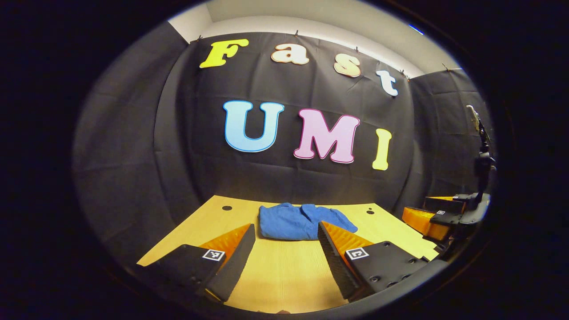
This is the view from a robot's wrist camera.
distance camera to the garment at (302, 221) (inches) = 22.6
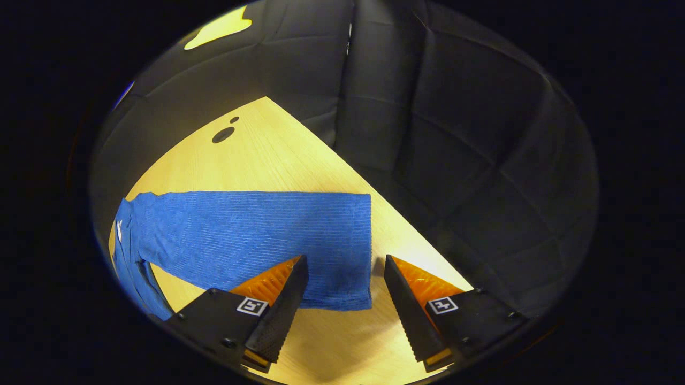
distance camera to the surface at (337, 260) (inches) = 5.6
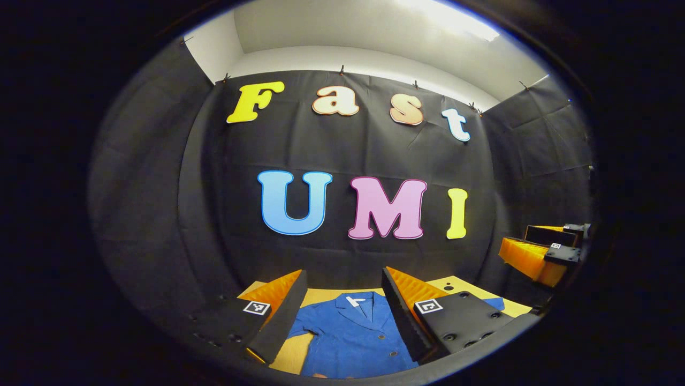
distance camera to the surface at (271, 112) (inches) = 28.6
